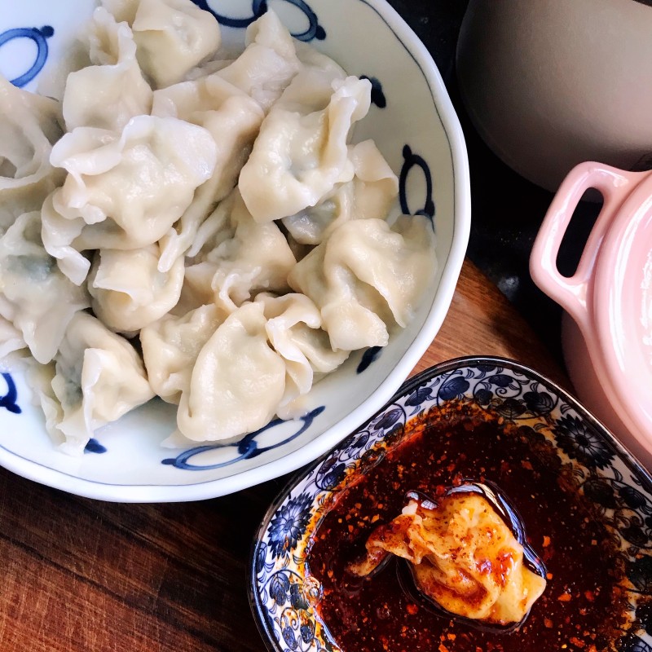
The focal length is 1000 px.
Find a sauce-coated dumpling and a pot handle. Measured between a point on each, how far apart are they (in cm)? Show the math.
Sauce-coated dumpling: pixel (459, 557), depth ≈ 30.3 cm
Pot handle: pixel (559, 225), depth ≈ 29.0 cm
Difference in the image plane ≈ 10.3 cm
Depth difference = 30.3 - 29.0 = 1.3 cm
Straight-line distance = sqrt(difference in the image plane^2 + depth difference^2) = sqrt(10.3^2 + 1.3^2) = 10.4 cm
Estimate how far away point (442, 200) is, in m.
0.270
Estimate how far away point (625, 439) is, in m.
0.309
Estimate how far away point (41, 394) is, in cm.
27.3
